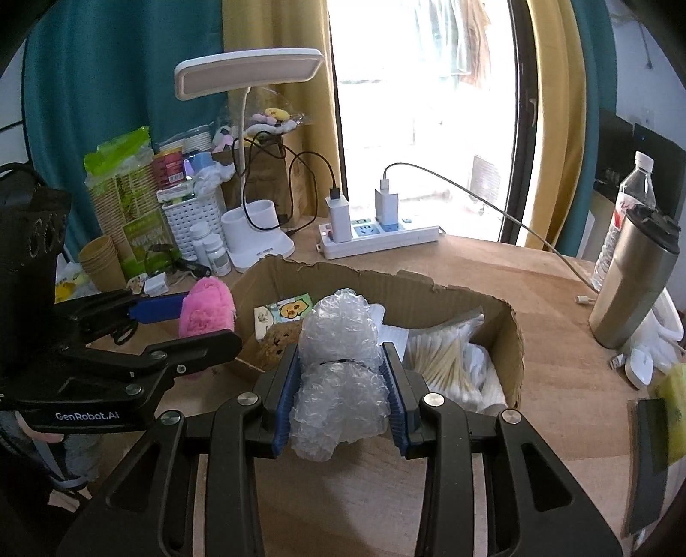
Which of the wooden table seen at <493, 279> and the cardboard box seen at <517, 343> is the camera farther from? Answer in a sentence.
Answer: Comparing the wooden table seen at <493, 279> with the cardboard box seen at <517, 343>, the object at greater depth is the wooden table.
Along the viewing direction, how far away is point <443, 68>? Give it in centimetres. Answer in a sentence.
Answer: Seen from the camera, point <443, 68> lies at a depth of 109.0 cm.
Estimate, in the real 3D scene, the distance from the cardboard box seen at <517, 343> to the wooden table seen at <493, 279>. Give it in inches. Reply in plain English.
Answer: Straight-line distance, the cardboard box seen at <517, 343> to the wooden table seen at <493, 279>: 7.3 in.
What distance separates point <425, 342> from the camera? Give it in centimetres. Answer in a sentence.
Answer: The estimated depth of point <425, 342> from the camera is 20.6 cm.
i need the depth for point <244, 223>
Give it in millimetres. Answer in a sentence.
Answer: The estimated depth of point <244, 223> from the camera is 386 mm.
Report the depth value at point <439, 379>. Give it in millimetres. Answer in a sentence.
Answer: Point <439, 379> appears at a camera distance of 173 mm.
